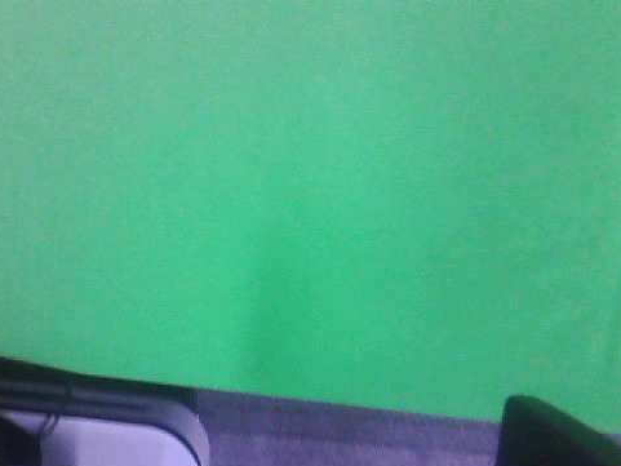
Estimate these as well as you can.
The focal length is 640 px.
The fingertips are 15.4 centimeters off the table.
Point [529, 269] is 0.0 centimeters above the table.
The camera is 27.0 centimeters above the table.
